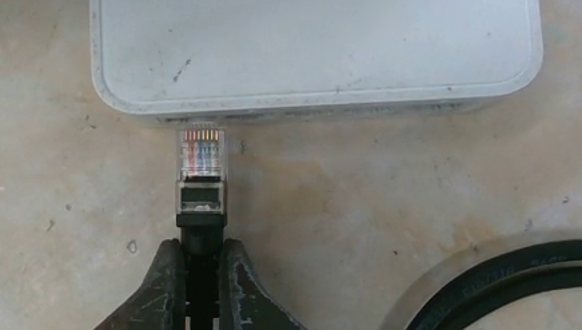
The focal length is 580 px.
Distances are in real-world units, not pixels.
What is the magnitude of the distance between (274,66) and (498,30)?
51 millimetres

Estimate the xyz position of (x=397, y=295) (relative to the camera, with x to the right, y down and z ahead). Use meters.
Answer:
(0.027, 0.034, 0.154)

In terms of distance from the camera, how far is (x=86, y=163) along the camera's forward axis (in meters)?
0.150

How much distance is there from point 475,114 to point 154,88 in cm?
8.5

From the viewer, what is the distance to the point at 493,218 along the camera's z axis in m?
0.157

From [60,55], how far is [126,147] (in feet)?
0.102

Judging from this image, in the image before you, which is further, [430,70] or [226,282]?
[430,70]

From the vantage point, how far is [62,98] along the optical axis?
0.150 m

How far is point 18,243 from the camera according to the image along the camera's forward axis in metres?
0.147

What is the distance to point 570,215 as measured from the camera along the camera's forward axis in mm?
159

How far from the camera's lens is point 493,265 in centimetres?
15.5

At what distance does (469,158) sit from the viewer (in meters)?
0.158

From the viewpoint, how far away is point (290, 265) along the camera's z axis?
15.2 cm

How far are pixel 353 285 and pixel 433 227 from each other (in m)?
0.026

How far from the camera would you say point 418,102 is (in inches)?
5.55

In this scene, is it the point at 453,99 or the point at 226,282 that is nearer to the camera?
the point at 226,282

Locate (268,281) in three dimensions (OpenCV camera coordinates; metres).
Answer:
(-0.006, 0.030, 0.152)

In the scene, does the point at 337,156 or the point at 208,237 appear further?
the point at 337,156

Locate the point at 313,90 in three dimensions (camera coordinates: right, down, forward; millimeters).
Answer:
(5, -17, 133)

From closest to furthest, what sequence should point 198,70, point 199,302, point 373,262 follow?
point 199,302, point 198,70, point 373,262

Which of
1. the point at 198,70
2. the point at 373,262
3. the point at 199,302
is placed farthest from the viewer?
the point at 373,262

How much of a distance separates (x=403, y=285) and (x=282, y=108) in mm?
57

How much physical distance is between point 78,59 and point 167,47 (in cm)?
3.6
